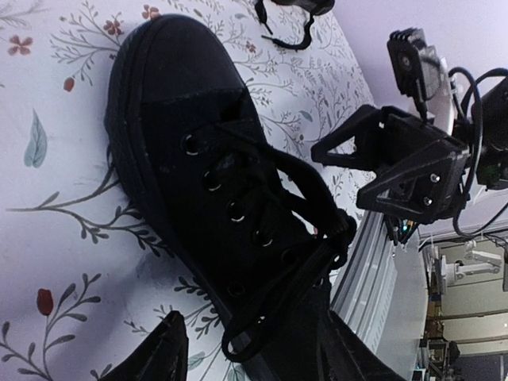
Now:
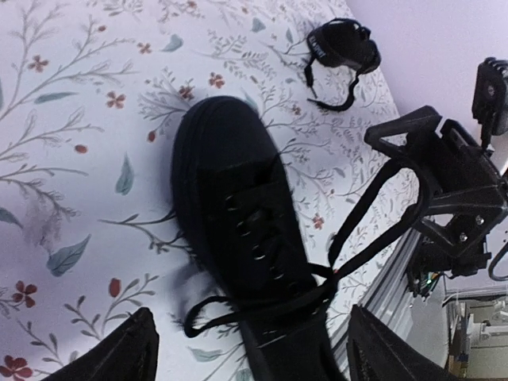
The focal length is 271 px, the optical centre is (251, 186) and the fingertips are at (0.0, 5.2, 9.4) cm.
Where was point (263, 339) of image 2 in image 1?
[258, 330]
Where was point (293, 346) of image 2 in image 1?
[295, 330]
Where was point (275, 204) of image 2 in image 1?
[249, 146]
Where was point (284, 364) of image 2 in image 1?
[286, 358]
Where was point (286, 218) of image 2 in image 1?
[266, 165]
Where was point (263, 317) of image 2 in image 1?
[255, 300]
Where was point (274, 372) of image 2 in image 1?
[274, 368]
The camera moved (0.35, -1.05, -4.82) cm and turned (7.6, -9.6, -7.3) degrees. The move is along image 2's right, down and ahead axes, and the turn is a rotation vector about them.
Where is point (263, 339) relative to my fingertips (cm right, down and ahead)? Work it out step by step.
In image 1: (258, 330)
Lens distortion: too large to triangulate
Depth ≈ 15.4 cm
Right of the camera ≈ 0.8 cm
Down from the camera ≈ 9.8 cm
From the fingertips = (right, down, depth) - fingertips = (0.8, 9.8, 15.4) - (0.0, 5.2, 9.4) = (0.8, 4.6, 6.0) cm
Between the fingers? no
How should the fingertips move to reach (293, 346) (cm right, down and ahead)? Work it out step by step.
In image 1: (295, 330)
Lens distortion: too large to triangulate
Depth ≈ 15.3 cm
Right of the camera ≈ 2.7 cm
Down from the camera ≈ 10.3 cm
From the fingertips = (right, down, depth) - fingertips = (2.7, 10.3, 15.3) - (0.0, 5.2, 9.4) = (2.7, 5.1, 5.9) cm
Between the fingers? no
